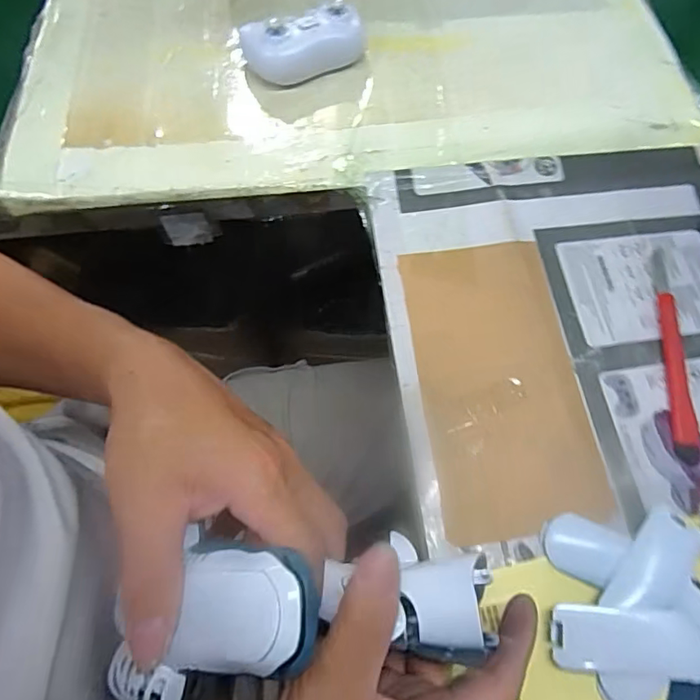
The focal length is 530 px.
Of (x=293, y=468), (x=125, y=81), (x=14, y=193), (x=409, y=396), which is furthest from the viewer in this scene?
(x=125, y=81)

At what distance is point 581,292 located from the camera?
0.393 m

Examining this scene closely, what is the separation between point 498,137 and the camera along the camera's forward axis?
440 millimetres

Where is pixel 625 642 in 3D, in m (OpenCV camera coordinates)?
(0.158, 0.162, 0.307)

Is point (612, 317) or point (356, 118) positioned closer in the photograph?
point (612, 317)

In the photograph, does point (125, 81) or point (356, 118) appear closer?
point (356, 118)

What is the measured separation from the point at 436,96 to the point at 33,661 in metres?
0.471

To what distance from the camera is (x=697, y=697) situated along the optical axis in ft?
0.974

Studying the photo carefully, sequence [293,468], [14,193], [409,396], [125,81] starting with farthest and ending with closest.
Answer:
[125,81] > [14,193] > [409,396] > [293,468]

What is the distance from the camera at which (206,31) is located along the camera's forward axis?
0.508 m

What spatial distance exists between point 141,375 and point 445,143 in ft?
1.011

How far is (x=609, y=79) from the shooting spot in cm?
45.7

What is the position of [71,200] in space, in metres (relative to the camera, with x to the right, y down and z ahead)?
(-0.214, -0.121, 0.428)

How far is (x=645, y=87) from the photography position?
0.454 metres

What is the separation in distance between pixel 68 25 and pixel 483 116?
0.417 m

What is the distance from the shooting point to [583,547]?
32.9 centimetres

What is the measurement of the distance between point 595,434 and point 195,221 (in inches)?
14.25

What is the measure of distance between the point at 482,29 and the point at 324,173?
24.7 centimetres

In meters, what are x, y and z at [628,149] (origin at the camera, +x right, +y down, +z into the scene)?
(0.249, -0.180, 0.434)

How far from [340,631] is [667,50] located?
576 mm

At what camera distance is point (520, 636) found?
0.277 m

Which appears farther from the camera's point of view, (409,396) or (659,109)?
(659,109)

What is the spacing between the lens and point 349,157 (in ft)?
1.416
